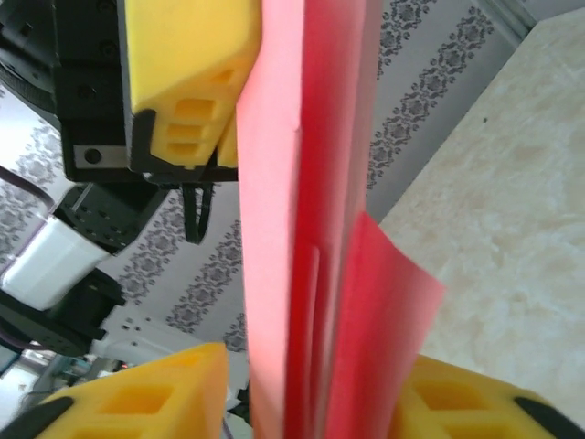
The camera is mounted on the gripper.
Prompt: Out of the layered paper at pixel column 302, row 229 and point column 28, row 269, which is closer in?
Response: The layered paper at pixel column 302, row 229 sits closer.

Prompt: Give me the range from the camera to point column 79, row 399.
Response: Point column 79, row 399 sits about 2.5 in away.

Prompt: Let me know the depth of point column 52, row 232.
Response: Point column 52, row 232 sits about 11.8 in away.

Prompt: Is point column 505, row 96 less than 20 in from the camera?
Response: no

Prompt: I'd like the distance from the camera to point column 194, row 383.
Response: 2.7 in from the camera.

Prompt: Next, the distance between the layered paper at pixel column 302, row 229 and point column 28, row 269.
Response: approx 14.7 in

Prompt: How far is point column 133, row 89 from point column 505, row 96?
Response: My estimate is 27.0 in.

